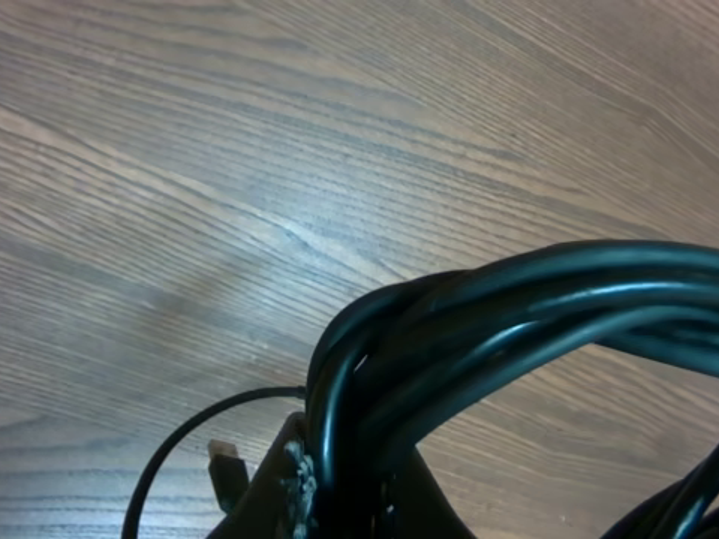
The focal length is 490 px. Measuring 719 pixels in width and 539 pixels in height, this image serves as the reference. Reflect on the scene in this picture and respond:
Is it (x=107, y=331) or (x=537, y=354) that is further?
(x=107, y=331)

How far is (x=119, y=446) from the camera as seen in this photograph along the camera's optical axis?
0.296 meters

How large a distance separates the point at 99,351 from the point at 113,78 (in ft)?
0.550

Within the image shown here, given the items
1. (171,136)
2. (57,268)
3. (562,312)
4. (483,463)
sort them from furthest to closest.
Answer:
(483,463), (171,136), (57,268), (562,312)

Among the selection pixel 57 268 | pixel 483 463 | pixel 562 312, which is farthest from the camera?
pixel 483 463

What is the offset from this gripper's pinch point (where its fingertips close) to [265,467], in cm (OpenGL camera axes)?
(-1.2, 0.5, 2.4)

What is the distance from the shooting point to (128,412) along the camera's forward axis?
0.298 metres

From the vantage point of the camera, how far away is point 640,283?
0.073m

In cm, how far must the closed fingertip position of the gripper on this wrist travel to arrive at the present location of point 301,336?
24.1

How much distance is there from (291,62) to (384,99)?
7.0 centimetres

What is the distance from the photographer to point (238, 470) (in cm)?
30.9

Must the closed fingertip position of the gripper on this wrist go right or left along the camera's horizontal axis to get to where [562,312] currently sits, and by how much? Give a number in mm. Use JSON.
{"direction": "right", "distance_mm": 32}

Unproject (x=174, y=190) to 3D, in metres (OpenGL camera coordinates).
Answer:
(-0.118, 0.050, -0.308)

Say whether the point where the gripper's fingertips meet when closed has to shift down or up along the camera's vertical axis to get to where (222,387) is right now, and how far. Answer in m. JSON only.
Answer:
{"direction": "down", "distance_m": 0.043}

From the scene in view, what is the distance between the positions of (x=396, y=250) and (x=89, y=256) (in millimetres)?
200

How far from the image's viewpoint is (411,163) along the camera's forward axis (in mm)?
359

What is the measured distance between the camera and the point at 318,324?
33.6 centimetres

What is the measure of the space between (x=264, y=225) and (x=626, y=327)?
27.5cm

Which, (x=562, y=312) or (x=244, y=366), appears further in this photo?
(x=244, y=366)

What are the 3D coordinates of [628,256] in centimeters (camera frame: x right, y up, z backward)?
(4.1, 0.2, -7.5)

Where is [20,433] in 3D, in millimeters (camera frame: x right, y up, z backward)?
(-198, -96, -280)

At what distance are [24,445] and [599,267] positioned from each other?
0.327m

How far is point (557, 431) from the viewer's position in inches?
15.65

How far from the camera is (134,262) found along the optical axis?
0.300 metres

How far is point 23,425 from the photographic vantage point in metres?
0.281

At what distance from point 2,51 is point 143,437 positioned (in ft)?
0.801
